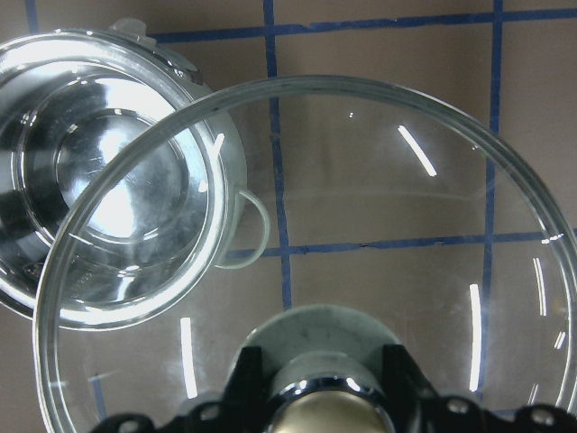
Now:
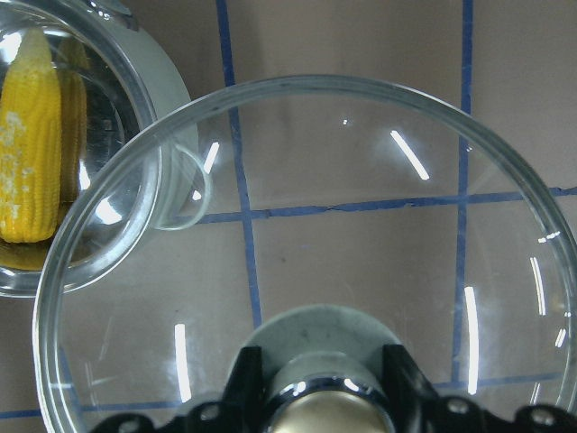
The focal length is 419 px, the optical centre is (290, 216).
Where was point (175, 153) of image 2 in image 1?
[238, 199]
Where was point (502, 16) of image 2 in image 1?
[525, 73]
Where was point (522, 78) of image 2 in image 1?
[543, 127]
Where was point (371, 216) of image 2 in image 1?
[403, 253]
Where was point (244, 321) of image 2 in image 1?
hidden
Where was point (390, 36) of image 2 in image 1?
[424, 89]
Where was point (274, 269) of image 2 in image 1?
[309, 302]
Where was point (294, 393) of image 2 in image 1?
moved
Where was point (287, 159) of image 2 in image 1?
[325, 199]
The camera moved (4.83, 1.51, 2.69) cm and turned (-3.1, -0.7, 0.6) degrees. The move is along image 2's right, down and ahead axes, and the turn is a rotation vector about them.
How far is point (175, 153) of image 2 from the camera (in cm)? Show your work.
In image 1: (238, 199)
Lens distortion: small
With the camera's turn undone = (238, 199) rotated by (3.1, 0.7, -0.6) degrees = (243, 177)
Shift in x = 243 - 175 = 68 px
Pixels from centre = 243 - 290 = -47 px
Depth = (focal length * move right - pixels from centre * move ahead) / shift = (419 * 4.83 - (-47) * 2.69) / 68 = (2023.77 - (-126.43)) / 68 = 2150.2 / 68 = 31.6 cm
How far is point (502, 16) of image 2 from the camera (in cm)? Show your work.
In image 1: (525, 73)
Lens distortion: small
With the camera's turn undone = (525, 73) rotated by (3.1, 0.7, -0.6) degrees = (535, 43)
Shift in x = 535 - 502 = 33 px
Pixels from centre = 535 - 290 = 245 px
Depth = (focal length * move right - pixels from centre * move ahead) / shift = (419 * 4.83 - 245 * 2.69) / 33 = (2023.77 - 659.05) / 33 = 1364.72 / 33 = 41.4 cm
